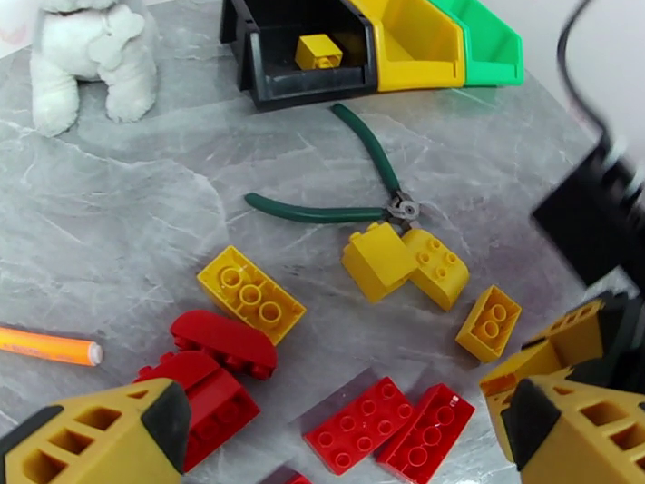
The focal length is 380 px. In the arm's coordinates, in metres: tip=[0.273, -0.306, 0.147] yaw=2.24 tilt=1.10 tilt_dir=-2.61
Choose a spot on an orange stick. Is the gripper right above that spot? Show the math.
Orange stick: pixel (44, 344)
Going straight down, the gripper lands at: (294, 425)
Gap right in the image ≈ -0.170 m
Gap up in the image ≈ 0.017 m
Image right, in the arm's axes = (cos(yaw), sin(yaw)) = (cos(2.24), sin(2.24)) = (-0.620, 0.784)
Image up, in the arm's axes = (-sin(yaw), cos(yaw)) = (-0.784, -0.620)
Move = gap right * image right + gap up * image up = -0.170 * (-0.620, 0.784) + 0.017 * (-0.784, -0.620) = (0.092, -0.144) m
Target = tip + move = (0.273, -0.306) + (0.092, -0.144) = (0.365, -0.450) m
Distance to move = sqrt(0.092^2 + (-0.144)^2) = 0.171 m
Lined up (within 0.02 m)? 0.171 >= 0.02, so no
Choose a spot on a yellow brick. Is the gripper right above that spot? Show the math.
Yellow brick: pixel (317, 50)
Going straight down, the gripper lands at: (294, 425)
Gap right in the image ≈ -0.008 m, after correcting for the viewing angle (in raw pixels, the point is right of the landing spot)
Gap up in the image ≈ 0.325 m
Image right, in the arm's axes = (cos(yaw), sin(yaw)) = (cos(2.24), sin(2.24)) = (-0.620, 0.784)
Image up, in the arm's axes = (-sin(yaw), cos(yaw)) = (-0.784, -0.620)
Move = gap right * image right + gap up * image up = -0.008 * (-0.620, 0.784) + 0.325 * (-0.784, -0.620) = (-0.250, -0.208) m
Target = tip + move = (0.273, -0.306) + (-0.250, -0.208) = (0.023, -0.514) m
Distance to move = sqrt((-0.250)^2 + (-0.208)^2) = 0.325 m
Lined up (within 0.02 m)? 0.325 >= 0.02, so no
